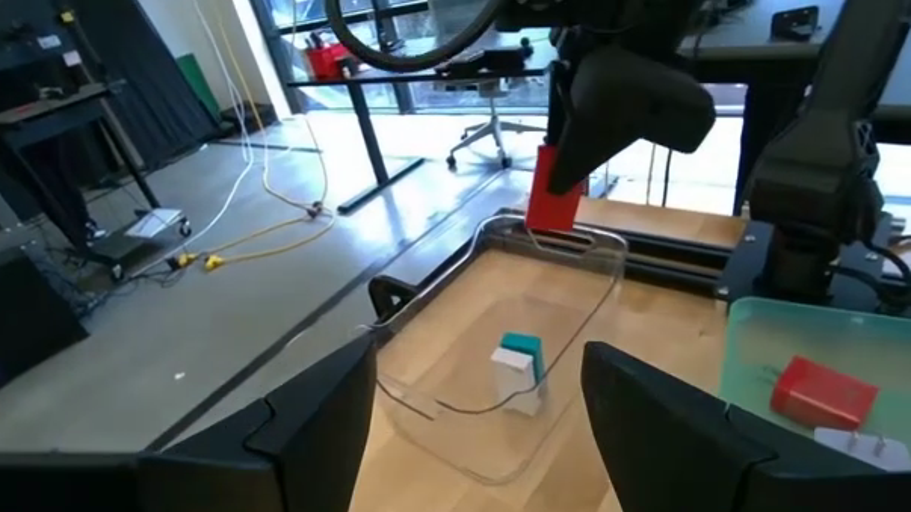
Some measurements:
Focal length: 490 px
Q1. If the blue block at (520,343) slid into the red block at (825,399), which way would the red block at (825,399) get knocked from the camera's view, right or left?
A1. Right.

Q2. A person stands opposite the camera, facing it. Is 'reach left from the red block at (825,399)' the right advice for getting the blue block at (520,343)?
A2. No.

